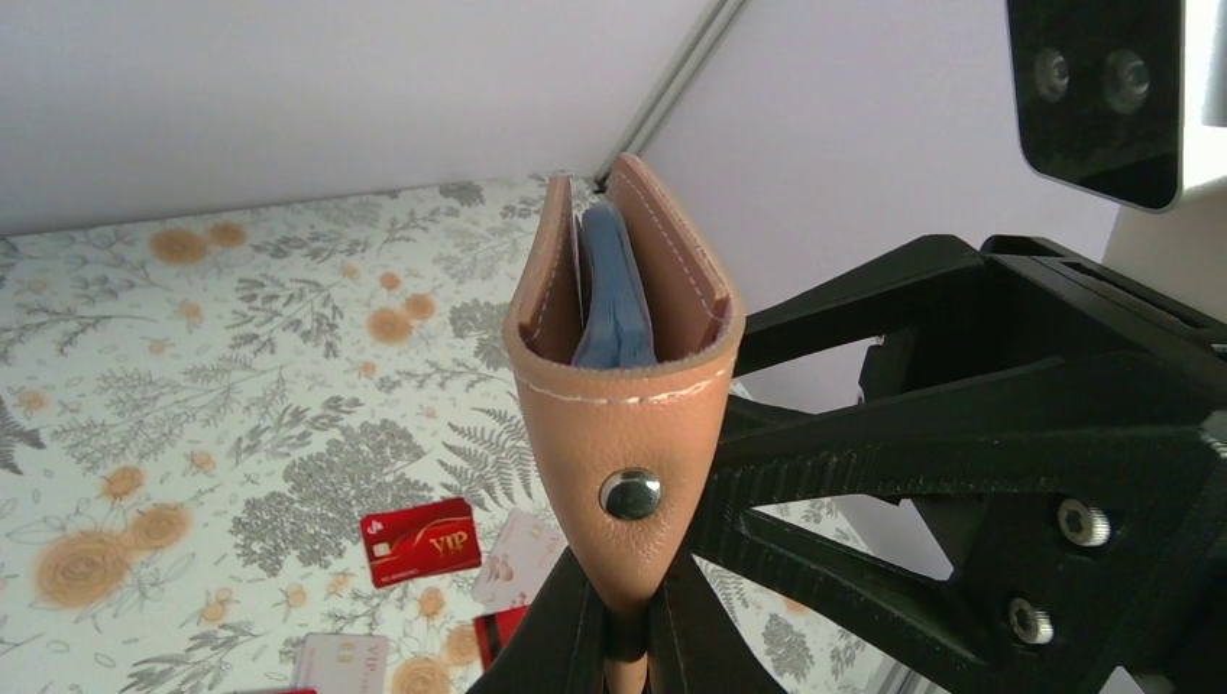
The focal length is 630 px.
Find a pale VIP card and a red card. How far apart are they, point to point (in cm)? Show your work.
Pale VIP card: at (530, 545), depth ≈ 53.0 cm
Red card: at (420, 541), depth ≈ 48.5 cm
Offset in the image plane ≈ 8.1 cm
Depth offset = 53.0 − 48.5 = 4.5 cm
Distance = √(offset in the image plane² + depth offset²) = √(8.1² + 4.5²) = 9.3 cm
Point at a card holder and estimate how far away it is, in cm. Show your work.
Position in the image: (624, 422)
Edges: (519, 398), (715, 447)
Size in pixels = √((715 − 519)² + (447 − 398)²) = 202 px
Physical size ≈ 2.2 cm
Depth = focal length × physical size ÷ size in pixels = 630 × 2.2 ÷ 202 = 6.9 cm
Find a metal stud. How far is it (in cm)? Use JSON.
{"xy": [633, 485], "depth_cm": 6.7}
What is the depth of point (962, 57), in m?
0.601
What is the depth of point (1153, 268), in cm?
12.1
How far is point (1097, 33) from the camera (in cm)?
9.9
